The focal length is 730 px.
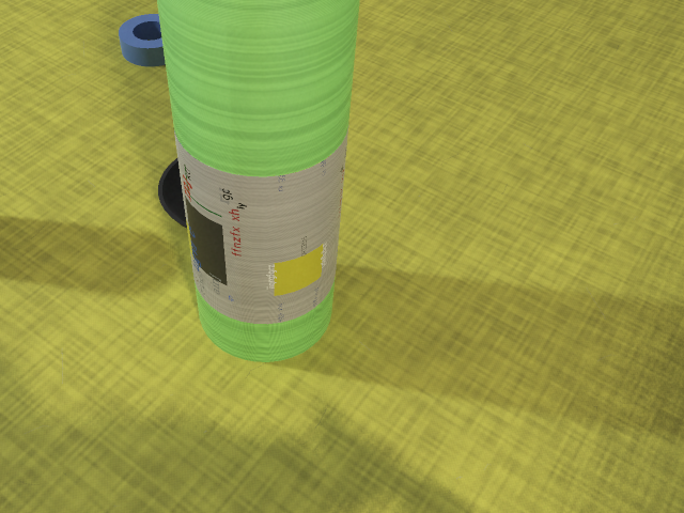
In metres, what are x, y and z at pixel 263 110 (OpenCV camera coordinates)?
(-0.034, -0.062, 0.311)

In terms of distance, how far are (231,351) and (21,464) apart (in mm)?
134

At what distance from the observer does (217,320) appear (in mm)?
437

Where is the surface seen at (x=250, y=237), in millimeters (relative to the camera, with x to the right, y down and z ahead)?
(-46, -10, 370)

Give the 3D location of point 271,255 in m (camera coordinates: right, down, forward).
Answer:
(-0.037, 0.000, 0.381)

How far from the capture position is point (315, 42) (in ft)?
0.97

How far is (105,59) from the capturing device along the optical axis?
659 mm

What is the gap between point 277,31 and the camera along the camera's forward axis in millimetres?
284

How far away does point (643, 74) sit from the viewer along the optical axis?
691 mm

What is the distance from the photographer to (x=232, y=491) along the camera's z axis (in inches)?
15.69

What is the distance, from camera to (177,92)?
1.064 ft

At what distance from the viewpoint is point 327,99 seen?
32.4 centimetres

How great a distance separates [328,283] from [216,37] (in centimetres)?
18.5

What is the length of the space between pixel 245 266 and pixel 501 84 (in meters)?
0.38

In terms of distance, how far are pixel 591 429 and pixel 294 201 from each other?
0.23 m

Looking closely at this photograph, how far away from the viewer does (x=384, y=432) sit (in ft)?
1.41
